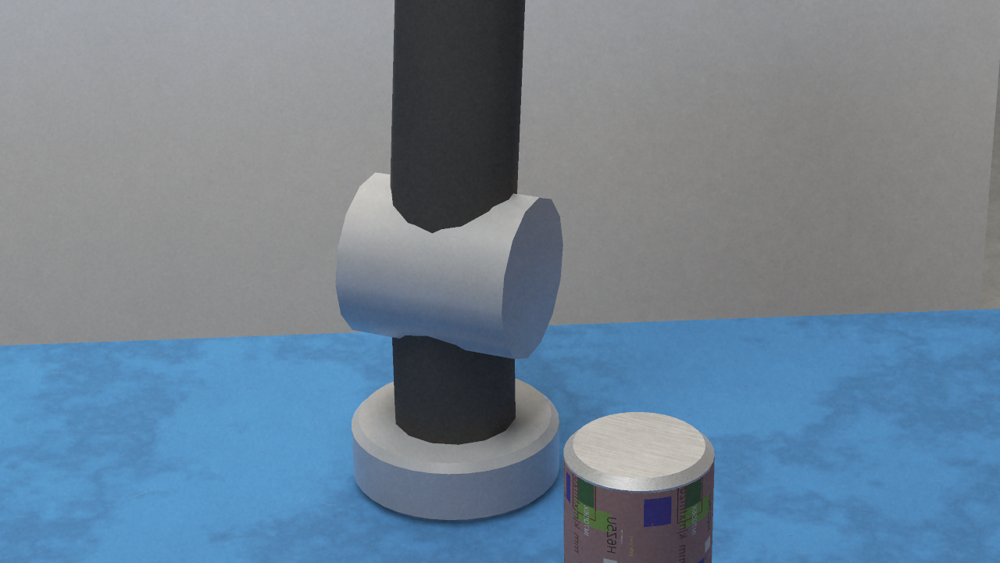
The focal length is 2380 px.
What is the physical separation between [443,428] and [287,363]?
0.19 meters

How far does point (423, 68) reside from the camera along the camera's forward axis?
3.763 feet

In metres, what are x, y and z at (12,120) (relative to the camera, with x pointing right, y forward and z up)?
(-0.336, 1.642, 0.111)

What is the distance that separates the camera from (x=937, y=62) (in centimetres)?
165.8

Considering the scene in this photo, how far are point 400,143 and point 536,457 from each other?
17.8cm

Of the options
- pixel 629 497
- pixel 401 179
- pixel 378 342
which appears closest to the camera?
pixel 629 497

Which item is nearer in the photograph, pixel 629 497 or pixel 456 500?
pixel 629 497

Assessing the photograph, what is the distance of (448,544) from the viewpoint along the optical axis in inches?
47.07

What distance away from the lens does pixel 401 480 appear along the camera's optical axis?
47.52 inches

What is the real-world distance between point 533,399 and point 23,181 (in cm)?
55.2

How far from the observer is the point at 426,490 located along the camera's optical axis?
3.949ft

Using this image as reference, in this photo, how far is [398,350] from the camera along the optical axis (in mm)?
1212

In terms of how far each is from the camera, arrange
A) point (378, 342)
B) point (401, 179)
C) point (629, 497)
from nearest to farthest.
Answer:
point (629, 497) → point (401, 179) → point (378, 342)

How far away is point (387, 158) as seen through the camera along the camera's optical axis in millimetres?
1668

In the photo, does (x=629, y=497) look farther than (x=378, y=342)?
No

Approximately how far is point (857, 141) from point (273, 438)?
0.57 metres

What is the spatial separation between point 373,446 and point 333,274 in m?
0.50

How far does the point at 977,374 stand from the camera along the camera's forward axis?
1349mm

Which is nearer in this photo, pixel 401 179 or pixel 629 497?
pixel 629 497

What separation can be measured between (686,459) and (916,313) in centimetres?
43.1

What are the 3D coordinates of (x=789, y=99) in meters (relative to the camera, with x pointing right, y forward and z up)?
(0.203, 1.665, 0.127)

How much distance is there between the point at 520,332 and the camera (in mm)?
1186

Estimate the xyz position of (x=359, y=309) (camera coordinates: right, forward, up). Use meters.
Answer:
(-0.070, 1.192, -0.014)
